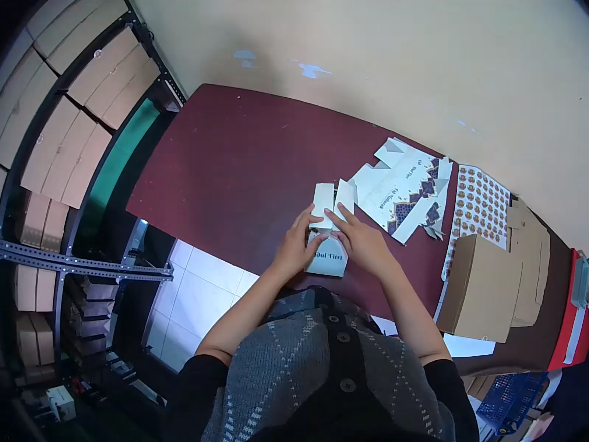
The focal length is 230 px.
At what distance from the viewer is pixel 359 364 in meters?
0.233

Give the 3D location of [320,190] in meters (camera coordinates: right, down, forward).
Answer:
(0.065, -0.075, 0.559)

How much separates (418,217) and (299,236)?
0.452m

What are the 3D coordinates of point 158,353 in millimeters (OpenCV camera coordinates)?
(-1052, 991, 1263)

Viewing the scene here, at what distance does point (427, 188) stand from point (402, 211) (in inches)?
5.53

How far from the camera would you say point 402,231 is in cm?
64.6

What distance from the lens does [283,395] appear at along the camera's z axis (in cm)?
19.0

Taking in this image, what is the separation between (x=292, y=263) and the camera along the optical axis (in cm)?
43.2

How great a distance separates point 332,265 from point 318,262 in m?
0.033

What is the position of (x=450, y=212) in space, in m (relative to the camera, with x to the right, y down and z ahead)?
(0.553, -0.032, 0.666)

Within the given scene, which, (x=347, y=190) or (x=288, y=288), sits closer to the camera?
(x=347, y=190)

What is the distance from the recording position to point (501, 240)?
0.603 m

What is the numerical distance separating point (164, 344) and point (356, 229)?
5.449 feet

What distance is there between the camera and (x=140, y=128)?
41.55 inches

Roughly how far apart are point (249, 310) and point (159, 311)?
1.393m

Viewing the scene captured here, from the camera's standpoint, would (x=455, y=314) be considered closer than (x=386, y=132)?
Yes

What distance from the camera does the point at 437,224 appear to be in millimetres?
650

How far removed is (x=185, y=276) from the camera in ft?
4.703

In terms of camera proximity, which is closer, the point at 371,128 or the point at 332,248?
the point at 332,248

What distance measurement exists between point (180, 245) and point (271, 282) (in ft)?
4.460

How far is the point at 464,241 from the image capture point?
556mm
